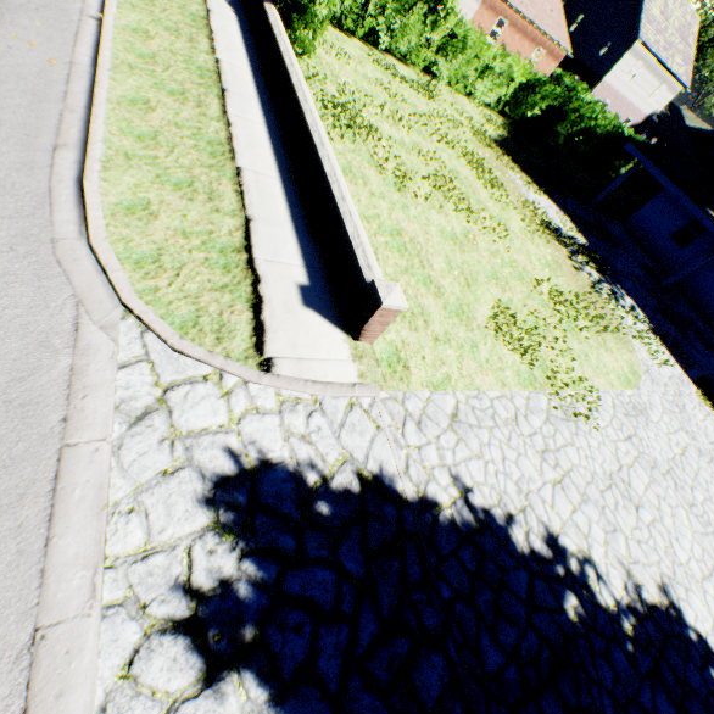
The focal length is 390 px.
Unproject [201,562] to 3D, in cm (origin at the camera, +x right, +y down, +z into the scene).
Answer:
(-134, 177, 336)

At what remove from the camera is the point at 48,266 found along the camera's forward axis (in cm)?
413

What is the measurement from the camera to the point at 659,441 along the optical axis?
8985 millimetres

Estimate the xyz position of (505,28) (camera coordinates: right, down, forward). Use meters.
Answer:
(11.63, -25.86, 30.54)

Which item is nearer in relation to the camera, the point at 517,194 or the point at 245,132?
the point at 245,132

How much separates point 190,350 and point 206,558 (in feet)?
7.00

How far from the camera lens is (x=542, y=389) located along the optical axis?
777 cm

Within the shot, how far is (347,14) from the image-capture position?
14369mm

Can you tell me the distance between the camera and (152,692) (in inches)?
110

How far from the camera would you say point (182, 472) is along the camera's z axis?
3677mm

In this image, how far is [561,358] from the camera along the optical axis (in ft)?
29.1

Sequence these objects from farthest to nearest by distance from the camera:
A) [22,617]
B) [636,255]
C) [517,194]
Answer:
1. [636,255]
2. [517,194]
3. [22,617]

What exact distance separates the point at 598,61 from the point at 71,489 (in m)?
51.2

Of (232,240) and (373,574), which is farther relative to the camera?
(232,240)

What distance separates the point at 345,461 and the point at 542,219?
13.2 metres

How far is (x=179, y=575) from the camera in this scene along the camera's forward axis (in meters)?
3.24

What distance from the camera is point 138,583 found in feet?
10.1

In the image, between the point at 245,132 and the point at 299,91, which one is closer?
the point at 245,132

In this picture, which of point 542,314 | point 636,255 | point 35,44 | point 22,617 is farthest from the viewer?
point 636,255

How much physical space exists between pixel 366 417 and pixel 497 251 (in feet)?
24.4

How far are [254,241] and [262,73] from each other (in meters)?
6.21

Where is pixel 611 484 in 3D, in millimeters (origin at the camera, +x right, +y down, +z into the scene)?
(4540, 2274, 7118)

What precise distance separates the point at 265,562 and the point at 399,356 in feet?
11.7
